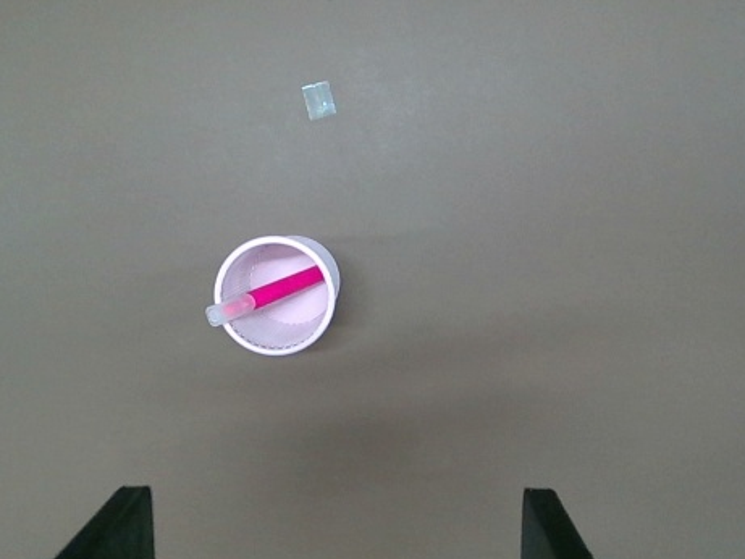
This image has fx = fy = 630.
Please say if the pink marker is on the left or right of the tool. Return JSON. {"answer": "left"}
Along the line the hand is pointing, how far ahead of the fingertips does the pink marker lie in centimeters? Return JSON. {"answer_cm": 32.5}
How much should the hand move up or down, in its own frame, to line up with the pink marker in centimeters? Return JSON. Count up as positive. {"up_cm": 0.2}
